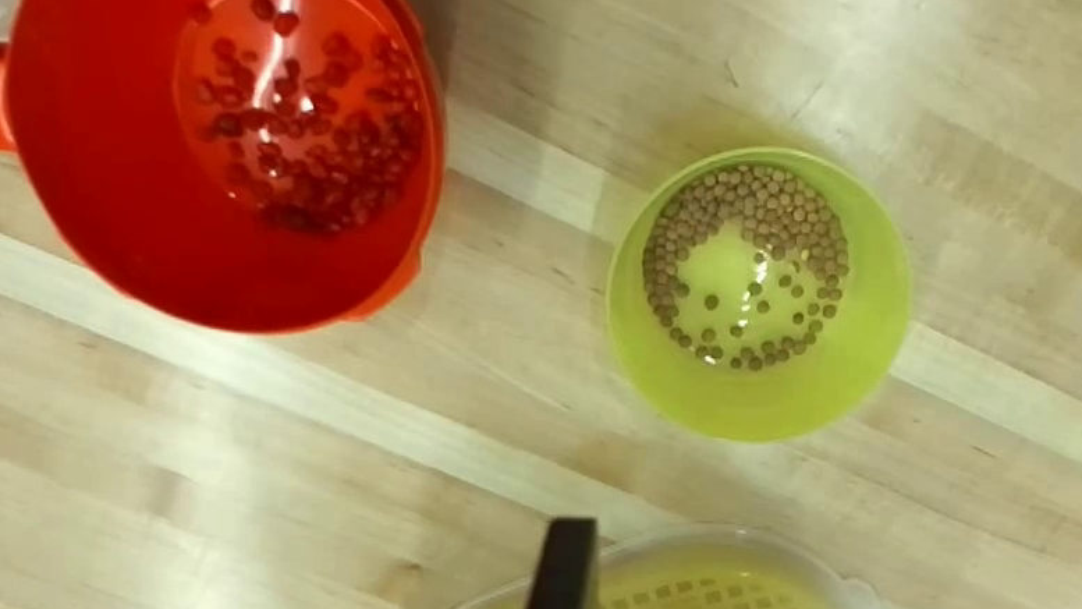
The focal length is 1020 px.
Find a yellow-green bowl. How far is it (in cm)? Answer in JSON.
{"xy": [742, 404], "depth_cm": 44.1}
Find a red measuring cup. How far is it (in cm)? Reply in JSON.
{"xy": [205, 91], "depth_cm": 39.6}
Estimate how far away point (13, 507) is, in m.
0.478
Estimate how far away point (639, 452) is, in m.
0.473
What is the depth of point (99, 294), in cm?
43.4
